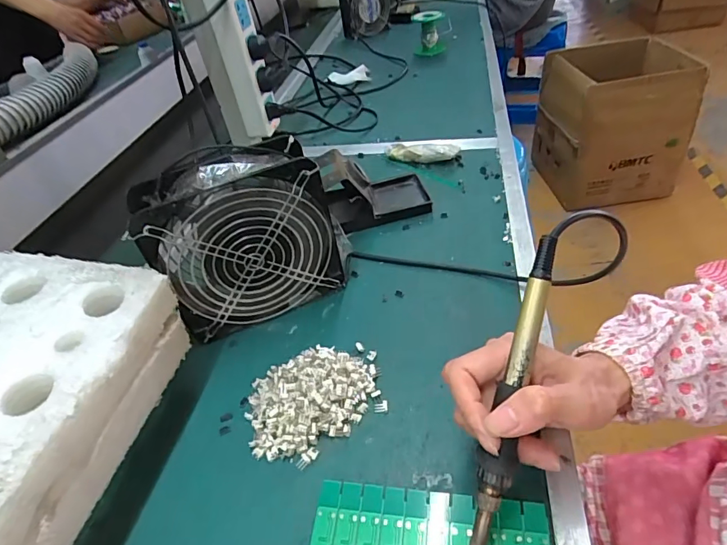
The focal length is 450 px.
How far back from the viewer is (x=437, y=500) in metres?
0.287

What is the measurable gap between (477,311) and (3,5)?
1470 millimetres

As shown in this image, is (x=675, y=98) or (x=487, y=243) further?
(x=675, y=98)

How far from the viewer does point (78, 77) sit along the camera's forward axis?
1.036 meters

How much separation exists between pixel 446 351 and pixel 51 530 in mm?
282

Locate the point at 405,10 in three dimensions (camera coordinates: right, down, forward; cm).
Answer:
(11.6, -71.6, 118.1)

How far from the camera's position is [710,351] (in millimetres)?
298

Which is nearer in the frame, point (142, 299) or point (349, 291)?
point (142, 299)

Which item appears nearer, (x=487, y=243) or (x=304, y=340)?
(x=304, y=340)

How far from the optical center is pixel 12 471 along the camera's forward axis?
0.226 metres

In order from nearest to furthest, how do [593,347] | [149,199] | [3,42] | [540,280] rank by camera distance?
[540,280] < [593,347] < [149,199] < [3,42]

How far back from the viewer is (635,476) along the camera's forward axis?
1.372 feet

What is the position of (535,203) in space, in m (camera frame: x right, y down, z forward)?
(0.703, -0.284, 1.805)

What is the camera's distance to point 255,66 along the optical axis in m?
0.586

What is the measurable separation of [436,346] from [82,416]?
10.13 inches

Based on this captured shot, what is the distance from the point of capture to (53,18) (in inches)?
46.29

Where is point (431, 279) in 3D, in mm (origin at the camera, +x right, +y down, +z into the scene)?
(67, 6, 440)

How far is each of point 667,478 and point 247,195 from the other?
17.37 inches

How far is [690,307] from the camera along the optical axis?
32.0 centimetres

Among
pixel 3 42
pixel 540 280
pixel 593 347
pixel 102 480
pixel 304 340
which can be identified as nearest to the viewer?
pixel 540 280

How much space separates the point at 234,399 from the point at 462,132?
68.9 cm

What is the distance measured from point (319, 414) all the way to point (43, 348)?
0.602 feet

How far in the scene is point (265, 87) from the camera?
606 mm
